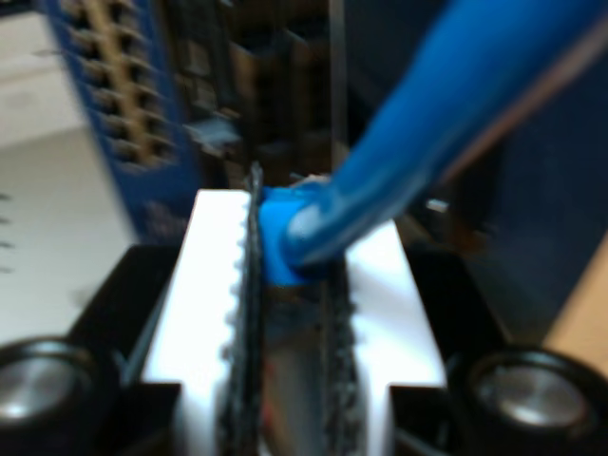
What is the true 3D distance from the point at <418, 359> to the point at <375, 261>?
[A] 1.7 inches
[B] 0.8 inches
[B] 0.8 inches
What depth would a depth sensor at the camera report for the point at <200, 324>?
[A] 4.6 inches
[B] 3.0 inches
[B] 3.0 inches
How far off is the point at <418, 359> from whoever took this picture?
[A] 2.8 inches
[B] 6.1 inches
[A] 2.8 inches
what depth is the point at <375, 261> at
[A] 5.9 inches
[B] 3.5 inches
[B] 3.5 inches
